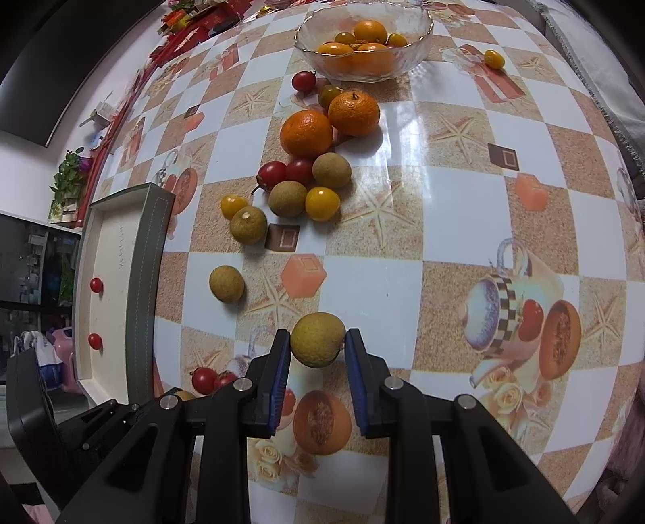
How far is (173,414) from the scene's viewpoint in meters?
0.058

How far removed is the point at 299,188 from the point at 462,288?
0.393 feet

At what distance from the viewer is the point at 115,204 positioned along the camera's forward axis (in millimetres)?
256

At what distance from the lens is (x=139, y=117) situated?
0.304 metres

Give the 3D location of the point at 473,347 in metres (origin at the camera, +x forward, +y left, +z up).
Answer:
(0.124, -0.095, -0.043)

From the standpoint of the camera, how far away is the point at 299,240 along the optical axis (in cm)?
16.9

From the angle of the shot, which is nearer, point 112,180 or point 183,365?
point 183,365

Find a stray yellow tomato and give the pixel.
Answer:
[494,58]

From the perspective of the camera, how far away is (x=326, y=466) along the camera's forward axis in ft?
0.464

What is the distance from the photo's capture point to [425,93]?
0.492 feet

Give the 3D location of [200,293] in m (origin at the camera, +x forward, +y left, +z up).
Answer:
(0.193, 0.098, -0.015)

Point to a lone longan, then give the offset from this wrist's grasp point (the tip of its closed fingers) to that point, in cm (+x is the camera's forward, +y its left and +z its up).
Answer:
(226, 283), offset (3.2, 6.2, 3.1)

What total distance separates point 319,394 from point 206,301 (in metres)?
0.116

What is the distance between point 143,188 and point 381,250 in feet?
0.795

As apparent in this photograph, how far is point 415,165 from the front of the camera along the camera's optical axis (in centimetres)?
14.8

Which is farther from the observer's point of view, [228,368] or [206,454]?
[228,368]

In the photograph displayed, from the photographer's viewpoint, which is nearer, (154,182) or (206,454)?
(206,454)

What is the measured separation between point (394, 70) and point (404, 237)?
0.136 m

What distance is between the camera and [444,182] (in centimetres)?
14.1
